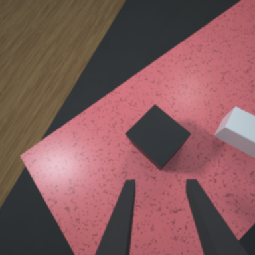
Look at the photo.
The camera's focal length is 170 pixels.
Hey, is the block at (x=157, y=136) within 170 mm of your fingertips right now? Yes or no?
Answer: Yes.
